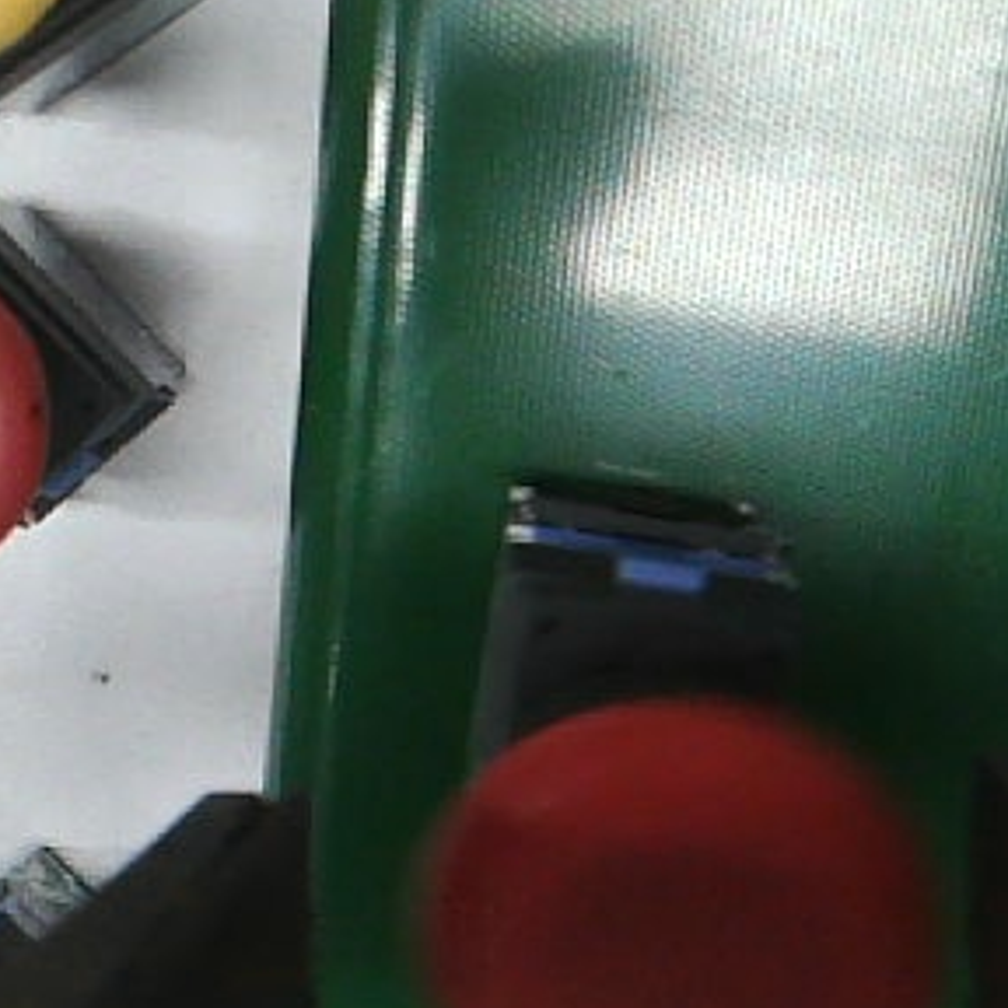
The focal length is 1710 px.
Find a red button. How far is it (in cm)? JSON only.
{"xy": [677, 911], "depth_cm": 13.9}
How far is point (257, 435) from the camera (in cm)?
25.9
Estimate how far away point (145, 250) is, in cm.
25.4
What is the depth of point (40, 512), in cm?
24.2
